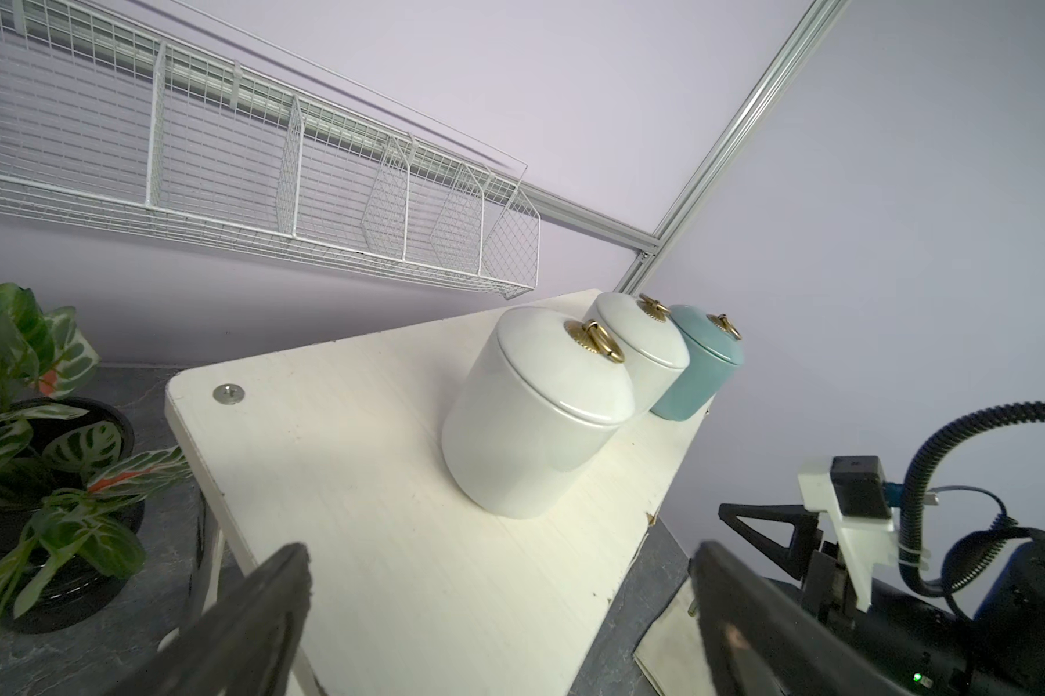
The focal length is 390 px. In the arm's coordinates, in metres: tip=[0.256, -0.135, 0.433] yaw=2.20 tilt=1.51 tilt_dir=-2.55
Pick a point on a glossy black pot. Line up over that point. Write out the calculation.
Glossy black pot: pixel (79, 590)
Spot straight below the gripper: (396, 688)
Gap right in the image ~ -0.202 m
Gap up in the image ~ 0.121 m
Image right, in the arm's axes = (cos(yaw), sin(yaw)) = (cos(2.20), sin(2.20)) = (-0.589, 0.808)
Image up, in the arm's axes = (-sin(yaw), cos(yaw)) = (-0.808, -0.589)
Move = gap right * image right + gap up * image up = -0.202 * (-0.589, 0.808) + 0.121 * (-0.808, -0.589) = (0.021, -0.234) m
Target = tip + move = (0.256, -0.135) + (0.021, -0.234) = (0.277, -0.369) m
Distance to move = sqrt(0.021**2 + (-0.234)**2) = 0.235 m
Already lined up (within 0.02 m)? 0.235 >= 0.02, so no
